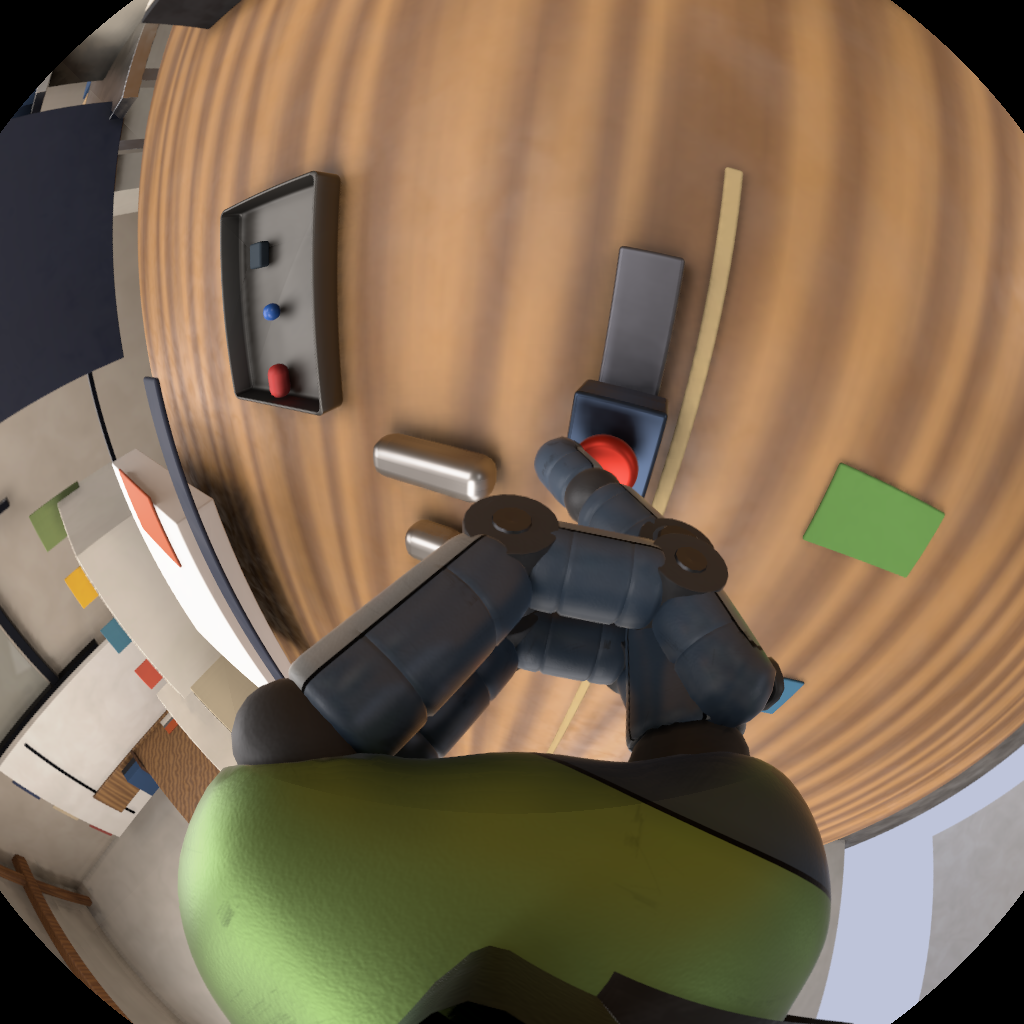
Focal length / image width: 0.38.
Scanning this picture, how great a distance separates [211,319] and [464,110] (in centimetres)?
29.4

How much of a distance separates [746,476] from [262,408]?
36.2 centimetres

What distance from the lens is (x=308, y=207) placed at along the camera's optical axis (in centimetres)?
16.6

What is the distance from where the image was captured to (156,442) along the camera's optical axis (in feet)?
5.967

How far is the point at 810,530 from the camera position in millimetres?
161

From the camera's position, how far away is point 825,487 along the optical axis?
150mm

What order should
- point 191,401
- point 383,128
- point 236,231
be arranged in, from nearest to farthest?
point 383,128, point 236,231, point 191,401

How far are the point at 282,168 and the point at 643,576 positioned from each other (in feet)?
1.059

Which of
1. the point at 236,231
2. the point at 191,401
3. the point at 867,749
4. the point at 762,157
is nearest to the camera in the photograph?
the point at 762,157

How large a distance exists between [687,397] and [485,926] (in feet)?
0.601

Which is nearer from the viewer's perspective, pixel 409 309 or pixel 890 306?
pixel 890 306

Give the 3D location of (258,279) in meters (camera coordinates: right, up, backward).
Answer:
(-0.191, 0.175, -0.208)

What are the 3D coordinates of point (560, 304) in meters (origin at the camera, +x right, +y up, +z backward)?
(0.023, 0.097, -0.160)

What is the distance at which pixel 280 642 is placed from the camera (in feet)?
1.970

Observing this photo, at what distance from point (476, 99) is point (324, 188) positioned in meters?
0.098

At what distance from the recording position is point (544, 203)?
0.135m

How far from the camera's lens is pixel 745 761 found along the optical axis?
37mm

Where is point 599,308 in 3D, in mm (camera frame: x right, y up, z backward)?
(40, 93, -155)

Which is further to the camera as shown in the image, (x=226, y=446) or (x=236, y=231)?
(x=226, y=446)

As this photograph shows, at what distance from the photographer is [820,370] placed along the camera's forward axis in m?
0.126

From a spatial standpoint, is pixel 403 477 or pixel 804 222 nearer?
pixel 804 222

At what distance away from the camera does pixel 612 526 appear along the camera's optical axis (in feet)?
0.309

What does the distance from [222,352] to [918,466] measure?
1.709 feet
